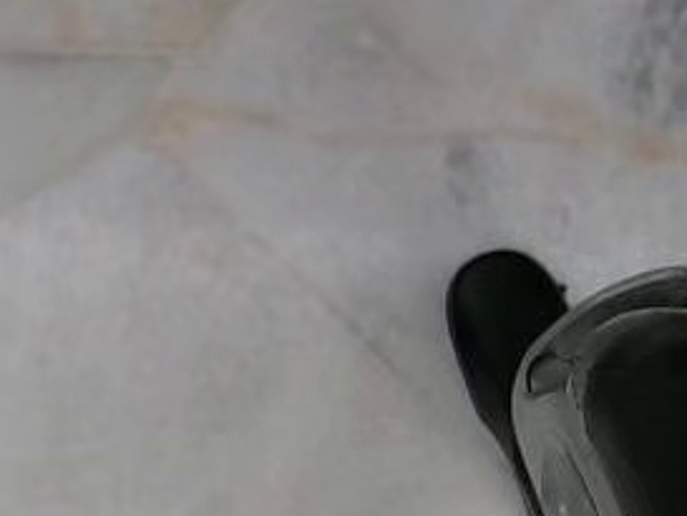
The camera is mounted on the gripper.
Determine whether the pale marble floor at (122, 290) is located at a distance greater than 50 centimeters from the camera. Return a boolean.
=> True
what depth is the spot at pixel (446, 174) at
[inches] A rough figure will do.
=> 25 inches
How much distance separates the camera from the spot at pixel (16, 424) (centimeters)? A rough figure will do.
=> 64 centimeters
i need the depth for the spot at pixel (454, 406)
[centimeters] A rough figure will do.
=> 63 centimeters
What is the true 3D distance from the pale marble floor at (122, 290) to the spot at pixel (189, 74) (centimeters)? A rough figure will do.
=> 14 centimeters
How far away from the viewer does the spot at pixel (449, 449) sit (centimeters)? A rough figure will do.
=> 62 centimeters
